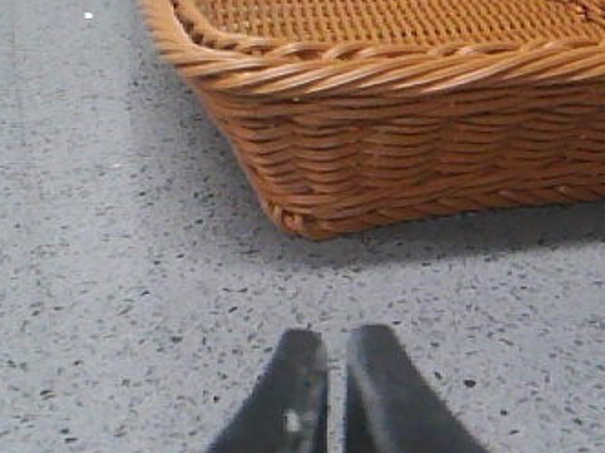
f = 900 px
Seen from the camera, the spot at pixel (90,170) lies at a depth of 30.7 centimeters.
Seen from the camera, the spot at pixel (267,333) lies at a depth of 23.5 centimeters.
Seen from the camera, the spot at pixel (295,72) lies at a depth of 21.0 centimeters.
